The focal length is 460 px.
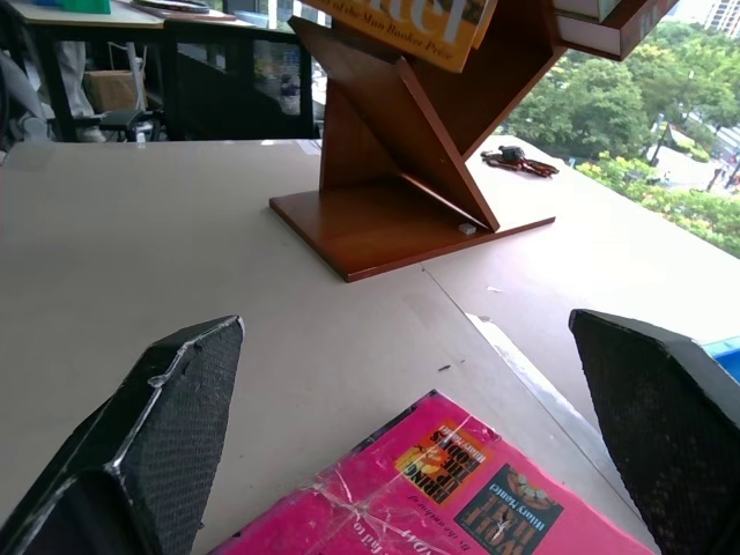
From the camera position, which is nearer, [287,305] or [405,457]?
[405,457]

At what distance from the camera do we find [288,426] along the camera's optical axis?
0.881 ft

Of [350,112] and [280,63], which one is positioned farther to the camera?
[280,63]

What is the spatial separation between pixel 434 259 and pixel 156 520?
0.402 m

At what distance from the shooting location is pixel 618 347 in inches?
3.31

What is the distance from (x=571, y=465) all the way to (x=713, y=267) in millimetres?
385

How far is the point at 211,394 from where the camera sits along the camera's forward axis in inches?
3.29

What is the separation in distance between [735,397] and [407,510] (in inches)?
6.40

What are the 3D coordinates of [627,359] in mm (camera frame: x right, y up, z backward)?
(47, -15, -81)

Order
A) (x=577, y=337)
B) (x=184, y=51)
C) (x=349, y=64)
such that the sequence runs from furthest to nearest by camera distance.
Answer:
1. (x=184, y=51)
2. (x=349, y=64)
3. (x=577, y=337)

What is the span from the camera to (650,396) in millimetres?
74

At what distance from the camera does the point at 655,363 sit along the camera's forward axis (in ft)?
0.240

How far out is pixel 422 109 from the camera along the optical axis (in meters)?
0.342

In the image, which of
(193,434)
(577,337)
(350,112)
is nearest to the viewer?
(193,434)

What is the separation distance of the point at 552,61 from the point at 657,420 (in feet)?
1.416

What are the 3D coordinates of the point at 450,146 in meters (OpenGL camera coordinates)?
(0.073, 0.110, -0.385)

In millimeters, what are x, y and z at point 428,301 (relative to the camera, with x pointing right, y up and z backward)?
(55, -21, -391)

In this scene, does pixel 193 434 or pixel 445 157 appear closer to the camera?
pixel 193 434

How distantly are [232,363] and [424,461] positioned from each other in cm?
15.2

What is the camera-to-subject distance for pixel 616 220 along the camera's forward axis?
1.958ft

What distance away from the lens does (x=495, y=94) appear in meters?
0.432

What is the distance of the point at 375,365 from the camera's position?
31.9 cm

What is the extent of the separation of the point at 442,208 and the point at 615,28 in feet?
0.785
